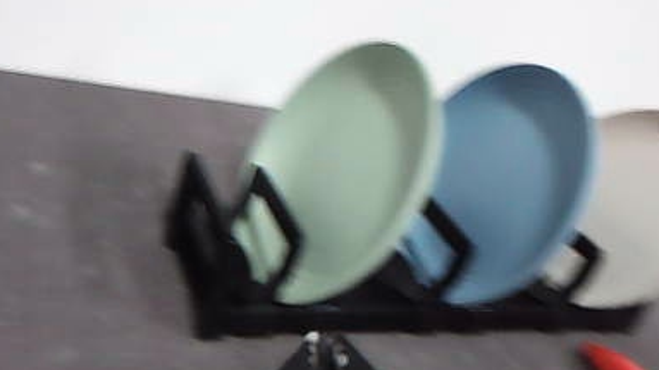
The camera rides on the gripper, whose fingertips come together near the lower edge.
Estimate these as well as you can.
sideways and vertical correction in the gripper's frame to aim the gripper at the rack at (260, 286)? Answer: 4.6 centimetres to the left / 17.4 centimetres down
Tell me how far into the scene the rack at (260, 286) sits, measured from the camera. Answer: 54.6 centimetres
